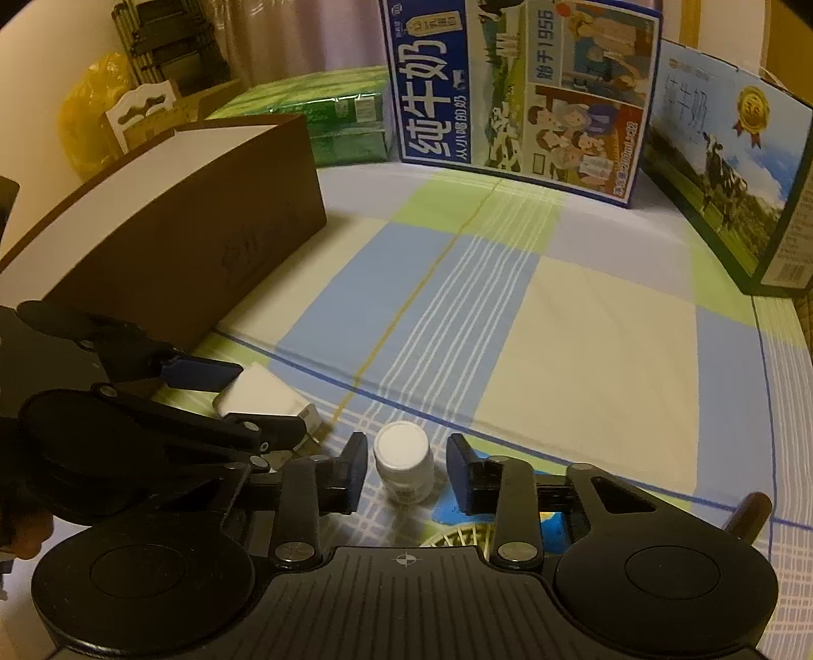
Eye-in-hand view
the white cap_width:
26 millimetres
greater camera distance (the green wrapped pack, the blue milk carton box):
the green wrapped pack
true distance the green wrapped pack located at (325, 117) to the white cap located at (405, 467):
416 millimetres
